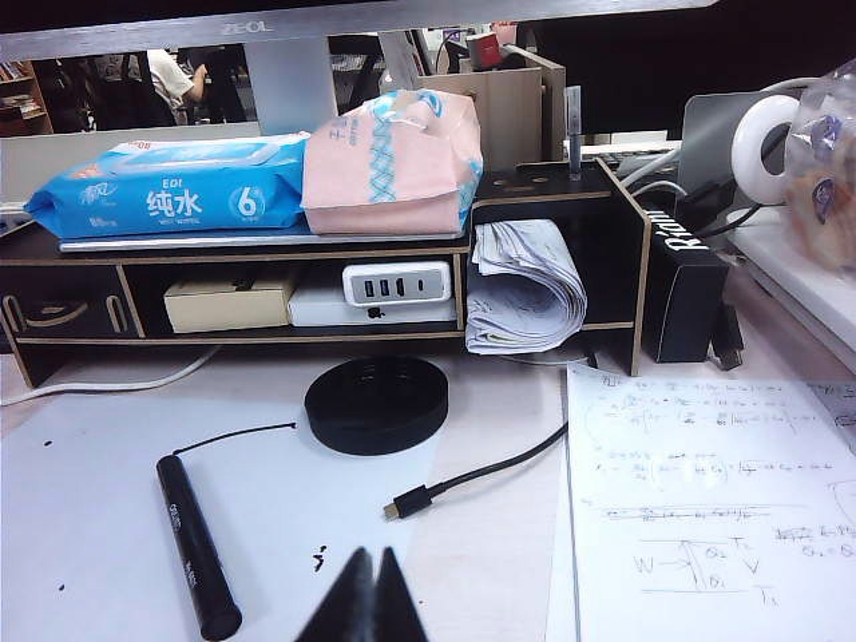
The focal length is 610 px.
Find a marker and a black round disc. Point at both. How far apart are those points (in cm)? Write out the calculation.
Marker: pixel (197, 541), depth ≈ 31.4 cm
Black round disc: pixel (375, 400), depth ≈ 42.3 cm
Gap across the image ≈ 9.8 cm
Depth gap = 42.3 − 31.4 = 10.9 cm
Total distance = √(gap across the image² + depth gap²) = √(9.8² + 10.9²) = 14.7 cm
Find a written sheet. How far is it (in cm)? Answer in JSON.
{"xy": [709, 507], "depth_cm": 32.7}
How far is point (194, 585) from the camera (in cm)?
29.1
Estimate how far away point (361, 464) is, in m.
0.379
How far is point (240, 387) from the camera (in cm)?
47.3
